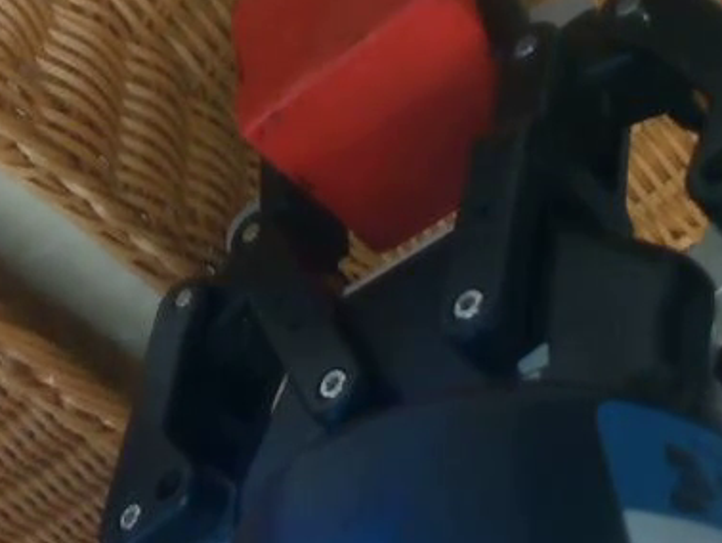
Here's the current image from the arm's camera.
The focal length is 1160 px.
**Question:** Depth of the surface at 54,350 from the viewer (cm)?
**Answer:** approx. 31.4 centimeters

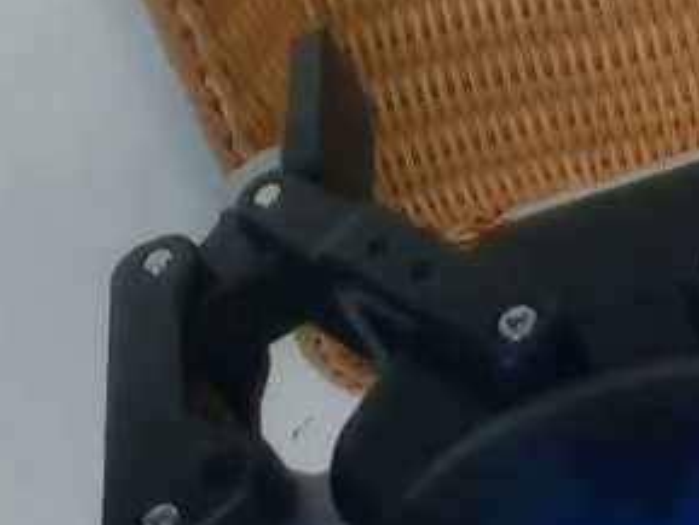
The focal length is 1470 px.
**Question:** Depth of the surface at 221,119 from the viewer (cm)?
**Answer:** approx. 44.0 centimeters

